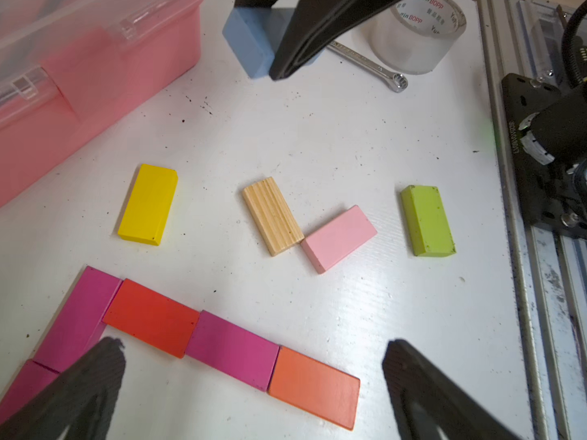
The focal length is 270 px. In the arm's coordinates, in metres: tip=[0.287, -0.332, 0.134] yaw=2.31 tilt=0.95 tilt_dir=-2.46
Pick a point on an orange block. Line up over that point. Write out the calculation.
Orange block: pixel (314, 385)
Going straight down, the gripper lands at: (242, 349)
Offset right in the image ~ 0.049 m
Offset up in the image ~ -0.020 m
Image right, in the arm's axes = (cos(yaw), sin(yaw)) = (cos(2.31), sin(2.31)) = (-0.674, 0.739)
Image up, in the arm's axes = (-sin(yaw), cos(yaw)) = (-0.739, -0.674)
Move = offset right * image right + offset up * image up = 0.049 * (-0.674, 0.739) + (-0.020) * (-0.739, -0.674) = (-0.018, 0.050) m
New position = tip + move = (0.287, -0.332) + (-0.018, 0.050) = (0.269, -0.282) m
Length of the move = sqrt((-0.018)**2 + 0.050**2) = 0.053 m
Already lined up (within 0.02 m)? 0.053 >= 0.02, so no
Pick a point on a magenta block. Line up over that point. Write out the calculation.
Magenta block: pixel (231, 349)
Going straight down, the gripper lands at: (242, 349)
Offset right in the image ~ -0.008 m
Offset up in the image ~ 0.000 m
Image right, in the arm's axes = (cos(yaw), sin(yaw)) = (cos(2.31), sin(2.31)) = (-0.674, 0.739)
Image up, in the arm's axes = (-sin(yaw), cos(yaw)) = (-0.739, -0.674)
Move = offset right * image right + offset up * image up = -0.008 * (-0.674, 0.739) + 0.000 * (-0.739, -0.674) = (0.005, -0.006) m
New position = tip + move = (0.287, -0.332) + (0.005, -0.006) = (0.292, -0.338) m
Length of the move = sqrt(0.005**2 + (-0.006)**2) = 0.008 m
Already lined up (within 0.02 m)? 0.008 < 0.02, so yes
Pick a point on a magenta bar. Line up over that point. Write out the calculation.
Magenta bar: pixel (78, 318)
Going straight down, the gripper lands at: (242, 349)
Offset right in the image ~ -0.111 m
Offset up in the image ~ 0.018 m
Image right, in the arm's axes = (cos(yaw), sin(yaw)) = (cos(2.31), sin(2.31)) = (-0.674, 0.739)
Image up, in the arm's axes = (-sin(yaw), cos(yaw)) = (-0.739, -0.674)
Move = offset right * image right + offset up * image up = -0.111 * (-0.674, 0.739) + 0.018 * (-0.739, -0.674) = (0.062, -0.094) m
New position = tip + move = (0.287, -0.332) + (0.062, -0.094) = (0.349, -0.426) m
Length of the move = sqrt(0.062**2 + (-0.094)**2) = 0.113 m
Already lined up (within 0.02 m)? 0.113 >= 0.02, so no
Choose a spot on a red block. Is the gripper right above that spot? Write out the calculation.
Red block: pixel (152, 318)
Going straight down, the gripper lands at: (242, 349)
Offset right in the image ~ -0.063 m
Offset up in the image ~ 0.018 m
Image right, in the arm's axes = (cos(yaw), sin(yaw)) = (cos(2.31), sin(2.31)) = (-0.674, 0.739)
Image up, in the arm's axes = (-sin(yaw), cos(yaw)) = (-0.739, -0.674)
Move = offset right * image right + offset up * image up = -0.063 * (-0.674, 0.739) + 0.018 * (-0.739, -0.674) = (0.029, -0.059) m
New position = tip + move = (0.287, -0.332) + (0.029, -0.059) = (0.316, -0.391) m
Length of the move = sqrt(0.029**2 + (-0.059)**2) = 0.066 m
Lined up (within 0.02 m)? 0.066 >= 0.02, so no
